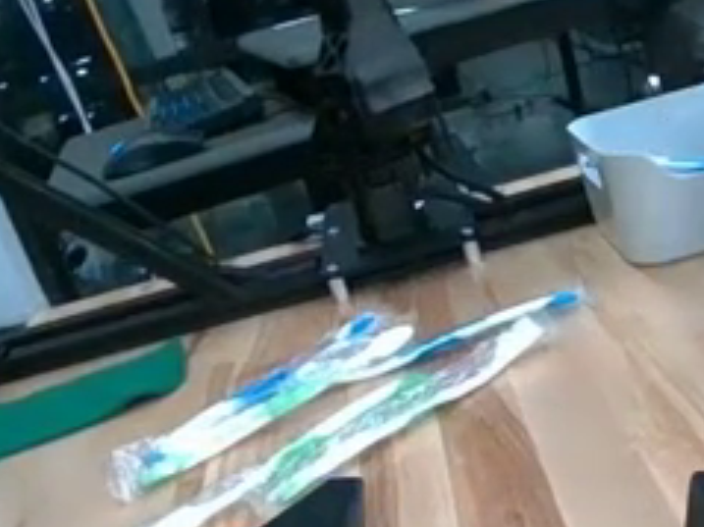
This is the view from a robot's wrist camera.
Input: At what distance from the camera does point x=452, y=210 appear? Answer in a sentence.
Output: Along the camera's viewing axis, point x=452, y=210 is 770 millimeters out.
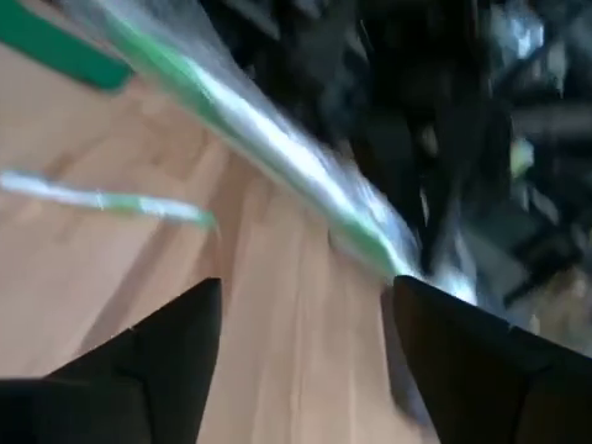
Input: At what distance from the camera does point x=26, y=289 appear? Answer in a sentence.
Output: Along the camera's viewing axis, point x=26, y=289 is 247 millimeters out.
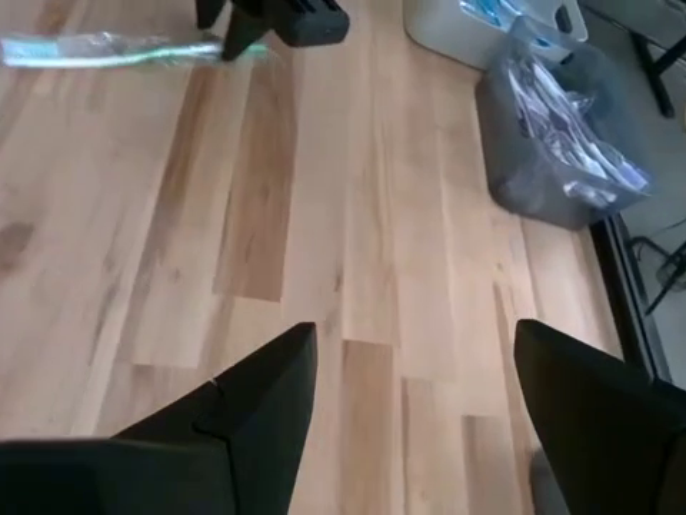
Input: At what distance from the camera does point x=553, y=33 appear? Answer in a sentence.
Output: Along the camera's viewing axis, point x=553, y=33 is 483 millimeters out.
